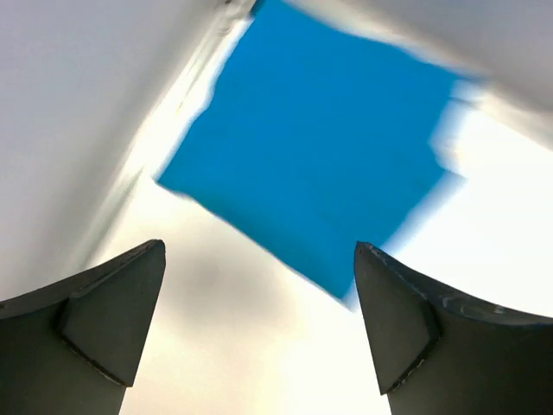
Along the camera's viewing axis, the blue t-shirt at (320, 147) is 37 centimetres out.
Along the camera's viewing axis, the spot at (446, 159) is 37 centimetres out.
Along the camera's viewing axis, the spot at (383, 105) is 37 centimetres out.
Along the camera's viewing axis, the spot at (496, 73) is 34 centimetres out.
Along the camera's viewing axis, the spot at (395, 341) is 10 centimetres out.
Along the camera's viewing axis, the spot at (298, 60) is 38 centimetres out.
